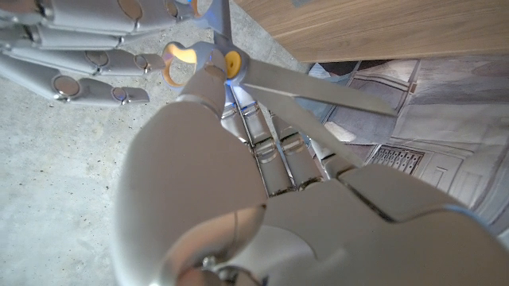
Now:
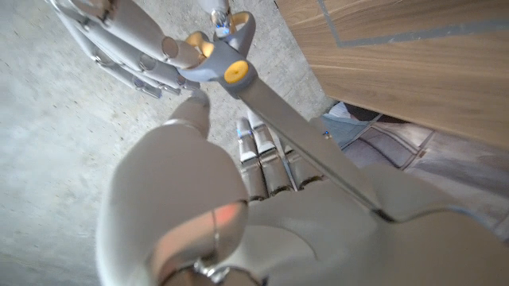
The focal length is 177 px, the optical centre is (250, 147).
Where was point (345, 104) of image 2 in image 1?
[321, 64]
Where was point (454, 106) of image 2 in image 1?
[435, 26]
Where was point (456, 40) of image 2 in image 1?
out of view
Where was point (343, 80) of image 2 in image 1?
[311, 40]
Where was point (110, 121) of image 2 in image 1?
[87, 176]
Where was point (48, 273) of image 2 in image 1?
out of view
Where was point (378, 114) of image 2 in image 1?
[357, 62]
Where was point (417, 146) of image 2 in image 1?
[406, 82]
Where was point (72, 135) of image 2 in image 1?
[53, 205]
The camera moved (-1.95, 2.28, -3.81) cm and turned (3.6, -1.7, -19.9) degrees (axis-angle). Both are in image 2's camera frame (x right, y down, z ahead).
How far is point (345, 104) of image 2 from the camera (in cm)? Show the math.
Match in image 1: (321, 64)
Lens distortion: small, but non-square pixels can throw off triangulation
Depth by eye ≈ 74.7 cm
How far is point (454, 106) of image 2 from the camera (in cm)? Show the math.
Match in image 1: (435, 26)
Lens distortion: small, but non-square pixels can throw off triangulation
Depth by eye ≈ 37.6 cm
